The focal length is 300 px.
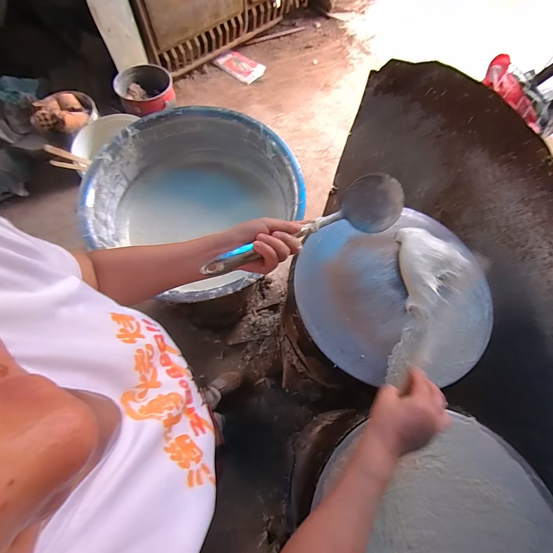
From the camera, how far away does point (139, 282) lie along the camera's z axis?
414 millimetres

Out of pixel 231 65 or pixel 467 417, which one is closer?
pixel 467 417

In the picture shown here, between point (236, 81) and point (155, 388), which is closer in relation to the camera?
point (155, 388)

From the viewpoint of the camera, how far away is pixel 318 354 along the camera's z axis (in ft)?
1.77

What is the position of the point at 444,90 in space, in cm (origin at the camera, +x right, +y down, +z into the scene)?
(39.9, -44.0, 70.8)

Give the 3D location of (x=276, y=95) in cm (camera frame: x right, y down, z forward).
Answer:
(0.2, -135.9, 223.9)

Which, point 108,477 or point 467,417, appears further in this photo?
point 467,417

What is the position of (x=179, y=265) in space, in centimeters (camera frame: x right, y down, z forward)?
(-13.4, -1.5, 41.4)

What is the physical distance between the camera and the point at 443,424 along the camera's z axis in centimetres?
39.9

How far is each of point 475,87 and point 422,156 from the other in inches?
7.91

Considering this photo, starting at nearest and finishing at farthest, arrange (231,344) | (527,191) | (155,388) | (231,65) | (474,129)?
(155,388) < (527,191) < (474,129) < (231,344) < (231,65)

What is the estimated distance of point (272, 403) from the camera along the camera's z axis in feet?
4.26

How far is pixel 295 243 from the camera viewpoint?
0.43 metres

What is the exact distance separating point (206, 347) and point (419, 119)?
117.5 centimetres

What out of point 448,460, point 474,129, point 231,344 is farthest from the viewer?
point 231,344

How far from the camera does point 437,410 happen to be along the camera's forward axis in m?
0.40

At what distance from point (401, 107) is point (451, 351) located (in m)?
0.64

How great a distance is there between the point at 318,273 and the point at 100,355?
40.3cm

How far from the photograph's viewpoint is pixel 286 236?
42.3cm

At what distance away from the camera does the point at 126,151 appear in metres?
0.86

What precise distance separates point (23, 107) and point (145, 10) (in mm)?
1002

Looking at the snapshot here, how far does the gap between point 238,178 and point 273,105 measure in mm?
1548

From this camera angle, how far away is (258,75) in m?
2.30
